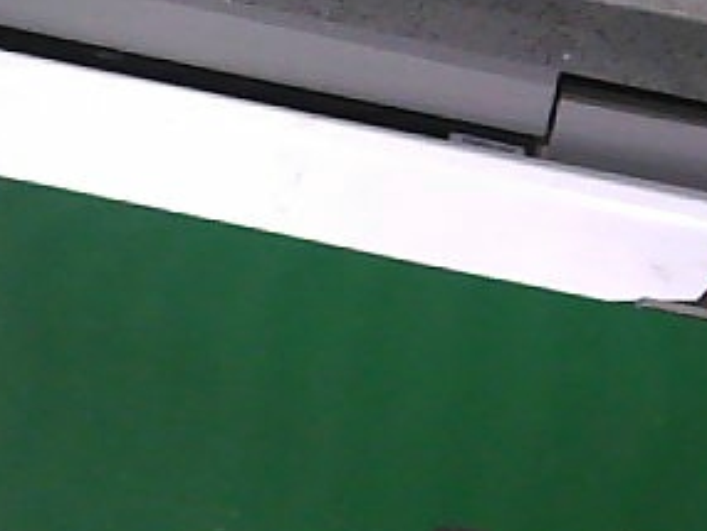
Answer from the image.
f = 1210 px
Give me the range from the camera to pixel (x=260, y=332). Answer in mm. roughly 388 millimetres
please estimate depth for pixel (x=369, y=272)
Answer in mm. roughly 412 millimetres
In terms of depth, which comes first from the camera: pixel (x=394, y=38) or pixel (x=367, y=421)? pixel (x=367, y=421)
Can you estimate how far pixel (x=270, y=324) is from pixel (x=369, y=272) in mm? roughly 42 millimetres
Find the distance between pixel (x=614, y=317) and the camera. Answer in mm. roughly 402 millimetres
